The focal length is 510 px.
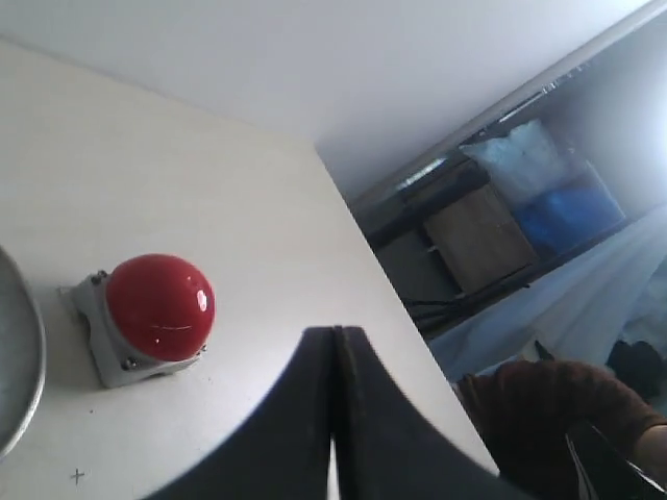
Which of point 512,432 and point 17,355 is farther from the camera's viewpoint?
point 512,432

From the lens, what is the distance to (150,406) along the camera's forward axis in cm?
39.9

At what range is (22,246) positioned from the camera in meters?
0.386

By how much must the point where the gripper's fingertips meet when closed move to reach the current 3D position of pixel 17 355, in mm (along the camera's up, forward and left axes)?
(-49, 207, 199)

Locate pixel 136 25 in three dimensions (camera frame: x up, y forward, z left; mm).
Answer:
(212, 544, 205)

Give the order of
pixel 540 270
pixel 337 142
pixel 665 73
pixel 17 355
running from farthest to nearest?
pixel 665 73 → pixel 540 270 → pixel 337 142 → pixel 17 355

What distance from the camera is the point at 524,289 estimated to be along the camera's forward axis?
2128 millimetres

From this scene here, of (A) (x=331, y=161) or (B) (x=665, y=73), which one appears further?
(B) (x=665, y=73)

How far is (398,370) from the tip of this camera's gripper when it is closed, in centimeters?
71.4

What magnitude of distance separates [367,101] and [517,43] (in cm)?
35.5

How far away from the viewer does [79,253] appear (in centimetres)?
42.6

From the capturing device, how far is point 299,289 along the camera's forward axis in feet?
2.266

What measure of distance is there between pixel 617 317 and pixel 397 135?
1320 millimetres

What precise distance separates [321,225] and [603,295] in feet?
5.235

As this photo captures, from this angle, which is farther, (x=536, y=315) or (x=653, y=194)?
(x=653, y=194)

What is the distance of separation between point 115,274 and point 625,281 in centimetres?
207.8

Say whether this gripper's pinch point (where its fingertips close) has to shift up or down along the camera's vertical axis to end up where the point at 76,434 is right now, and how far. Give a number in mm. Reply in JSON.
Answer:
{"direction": "down", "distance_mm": 105}

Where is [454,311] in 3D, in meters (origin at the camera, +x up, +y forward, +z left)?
(-0.370, 2.226, -0.535)

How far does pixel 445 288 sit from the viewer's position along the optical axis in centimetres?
367.3

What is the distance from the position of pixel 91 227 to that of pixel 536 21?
3.052ft

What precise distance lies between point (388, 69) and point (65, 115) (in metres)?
0.571

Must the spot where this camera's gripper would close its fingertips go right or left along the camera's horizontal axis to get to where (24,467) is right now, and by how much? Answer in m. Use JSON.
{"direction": "left", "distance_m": 0.183}

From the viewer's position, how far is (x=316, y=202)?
35.79 inches

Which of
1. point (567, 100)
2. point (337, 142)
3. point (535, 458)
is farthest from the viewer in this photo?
point (567, 100)

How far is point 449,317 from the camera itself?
2.216m

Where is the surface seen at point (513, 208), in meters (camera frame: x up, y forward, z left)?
(0.128, 3.682, -1.300)

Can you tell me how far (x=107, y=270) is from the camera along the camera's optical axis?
0.440 metres
